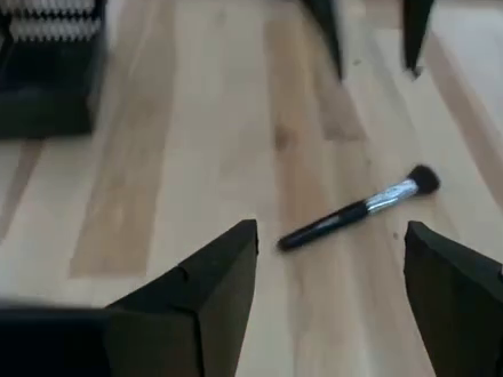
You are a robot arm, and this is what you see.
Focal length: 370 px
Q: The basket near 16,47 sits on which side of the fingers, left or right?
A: I'm going with left.
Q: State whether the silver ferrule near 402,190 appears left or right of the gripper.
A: right
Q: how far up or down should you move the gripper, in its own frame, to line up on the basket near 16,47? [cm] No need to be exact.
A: It's 4 cm up.
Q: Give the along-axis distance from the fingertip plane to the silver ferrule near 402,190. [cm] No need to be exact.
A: Around 17 cm forward.
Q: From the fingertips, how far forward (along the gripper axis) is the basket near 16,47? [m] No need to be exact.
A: 0.27 m ahead.
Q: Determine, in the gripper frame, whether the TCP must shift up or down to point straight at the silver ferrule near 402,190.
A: It's down in the gripper's frame.
